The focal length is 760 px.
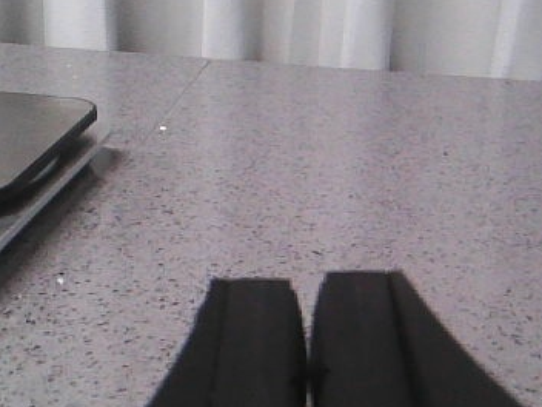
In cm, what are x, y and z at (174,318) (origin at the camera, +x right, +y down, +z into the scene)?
(-3.9, 4.6, 31.9)

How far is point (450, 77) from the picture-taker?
69.9 centimetres

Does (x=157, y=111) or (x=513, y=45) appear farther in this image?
(x=513, y=45)

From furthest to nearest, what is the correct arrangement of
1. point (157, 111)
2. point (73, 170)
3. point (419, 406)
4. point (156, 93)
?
point (156, 93)
point (157, 111)
point (73, 170)
point (419, 406)

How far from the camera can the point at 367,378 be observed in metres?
0.08

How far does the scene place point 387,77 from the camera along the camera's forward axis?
688 mm

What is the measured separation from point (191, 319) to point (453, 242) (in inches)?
5.78

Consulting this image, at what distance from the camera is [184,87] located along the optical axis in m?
0.64

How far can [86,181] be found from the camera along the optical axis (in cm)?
44.2

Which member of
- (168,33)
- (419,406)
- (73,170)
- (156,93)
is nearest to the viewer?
(419,406)

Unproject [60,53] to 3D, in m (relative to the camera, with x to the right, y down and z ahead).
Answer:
(-0.202, -0.144, 0.724)

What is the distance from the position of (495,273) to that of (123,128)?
0.28 meters

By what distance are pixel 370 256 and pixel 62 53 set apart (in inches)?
18.23

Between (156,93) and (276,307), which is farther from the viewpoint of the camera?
(156,93)

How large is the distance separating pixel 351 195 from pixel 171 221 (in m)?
0.11

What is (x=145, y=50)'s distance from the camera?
0.76 meters

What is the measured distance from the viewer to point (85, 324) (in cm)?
31.3

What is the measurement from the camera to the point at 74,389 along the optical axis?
278 millimetres

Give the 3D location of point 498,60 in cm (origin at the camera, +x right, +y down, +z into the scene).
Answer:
(21.4, -13.4, 70.1)

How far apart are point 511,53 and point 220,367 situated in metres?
0.67

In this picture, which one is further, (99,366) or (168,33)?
(168,33)

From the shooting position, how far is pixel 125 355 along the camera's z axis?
0.972ft

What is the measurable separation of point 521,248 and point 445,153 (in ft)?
0.45
